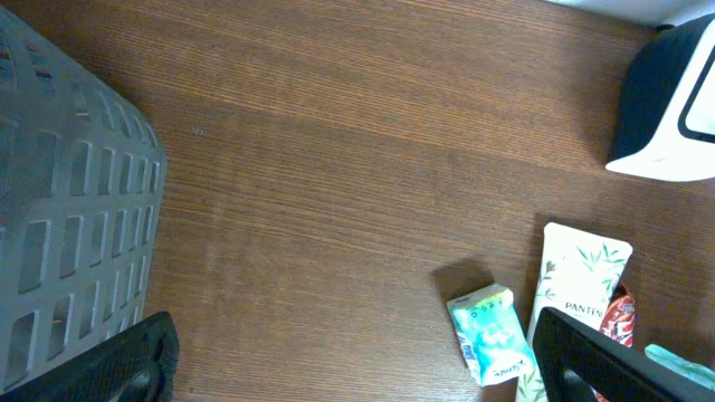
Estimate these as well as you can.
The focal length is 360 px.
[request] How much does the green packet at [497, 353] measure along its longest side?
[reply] 7.6 centimetres or so.
